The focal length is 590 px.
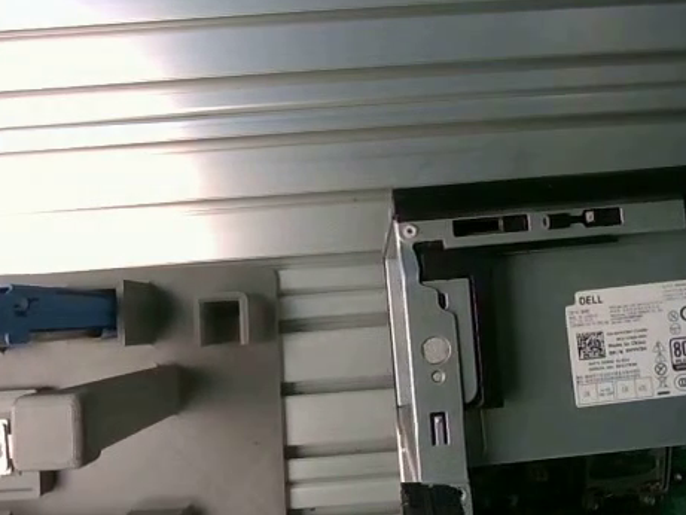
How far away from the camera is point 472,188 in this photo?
8.11 inches

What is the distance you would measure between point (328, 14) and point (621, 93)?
19.7 centimetres

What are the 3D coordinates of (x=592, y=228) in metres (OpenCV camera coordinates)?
(0.089, -0.010, 0.203)

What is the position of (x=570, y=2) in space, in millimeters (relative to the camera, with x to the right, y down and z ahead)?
(148, -166, 380)

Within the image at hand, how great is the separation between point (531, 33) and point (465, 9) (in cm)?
4.6

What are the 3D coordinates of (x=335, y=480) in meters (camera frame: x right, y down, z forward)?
(-0.005, 0.139, 0.363)

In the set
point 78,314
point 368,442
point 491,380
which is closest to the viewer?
point 491,380

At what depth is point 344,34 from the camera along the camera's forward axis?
1.271ft

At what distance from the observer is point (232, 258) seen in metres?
0.380

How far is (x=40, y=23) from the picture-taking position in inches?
15.74

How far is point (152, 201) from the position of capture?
0.386 metres

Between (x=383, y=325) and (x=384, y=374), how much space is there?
0.031 m

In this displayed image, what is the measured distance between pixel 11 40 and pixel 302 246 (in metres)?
0.231

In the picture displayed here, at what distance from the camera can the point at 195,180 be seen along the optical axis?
1.265 feet

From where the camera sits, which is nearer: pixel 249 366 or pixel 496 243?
pixel 496 243

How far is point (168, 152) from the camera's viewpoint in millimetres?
388

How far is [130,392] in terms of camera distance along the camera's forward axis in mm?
295

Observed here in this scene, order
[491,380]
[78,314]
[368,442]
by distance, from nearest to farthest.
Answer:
[491,380]
[78,314]
[368,442]

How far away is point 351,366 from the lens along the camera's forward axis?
36.9 centimetres

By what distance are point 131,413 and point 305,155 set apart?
185 millimetres

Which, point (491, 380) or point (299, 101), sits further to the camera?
point (299, 101)

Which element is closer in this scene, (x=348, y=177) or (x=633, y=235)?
(x=633, y=235)

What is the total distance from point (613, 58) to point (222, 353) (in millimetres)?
314
